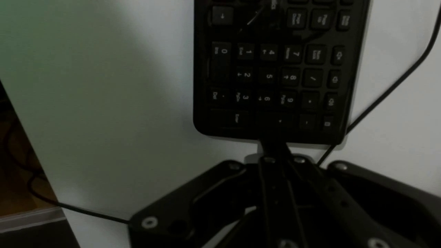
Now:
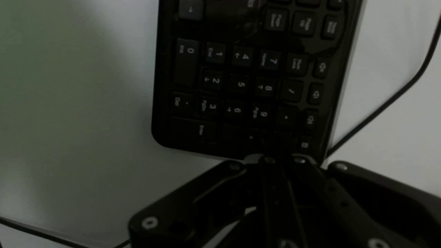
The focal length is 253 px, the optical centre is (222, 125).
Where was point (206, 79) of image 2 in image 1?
[238, 74]
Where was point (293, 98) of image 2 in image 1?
[315, 84]
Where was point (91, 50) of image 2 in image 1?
[138, 58]
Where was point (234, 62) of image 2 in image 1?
[262, 57]
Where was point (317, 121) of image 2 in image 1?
[337, 102]
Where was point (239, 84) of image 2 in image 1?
[267, 76]
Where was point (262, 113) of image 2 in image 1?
[288, 100]
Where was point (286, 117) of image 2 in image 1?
[309, 101]
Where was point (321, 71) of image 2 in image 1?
[338, 59]
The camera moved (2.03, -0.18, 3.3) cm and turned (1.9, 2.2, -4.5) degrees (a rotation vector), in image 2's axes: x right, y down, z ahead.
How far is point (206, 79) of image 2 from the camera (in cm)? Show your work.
Same point in image 1: (238, 74)
Lens distortion: small
With the camera's turn undone = (238, 74) rotated by (-1.9, -2.2, 4.5) degrees = (232, 84)
Parallax in x = 232 - 206 = 26 px
Pixels from centre = 232 - 222 = 10 px
Depth = (focal length * move right - pixels from centre * move ahead) / parallax = (253 * 2.03 - 10 * 3.3) / 26 = (513.59 - 33) / 26 = 480.59 / 26 = 18.5 cm
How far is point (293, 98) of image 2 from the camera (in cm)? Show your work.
Same point in image 1: (315, 84)
Lens distortion: small
With the camera's turn undone = (315, 84) rotated by (-1.9, -2.2, 4.5) degrees = (306, 100)
Parallax in x = 306 - 293 = 13 px
Pixels from centre = 306 - 222 = 84 px
Depth = (focal length * move right - pixels from centre * move ahead) / parallax = (253 * 2.03 - 84 * 3.3) / 13 = (513.59 - 277.2) / 13 = 236.39 / 13 = 18.2 cm
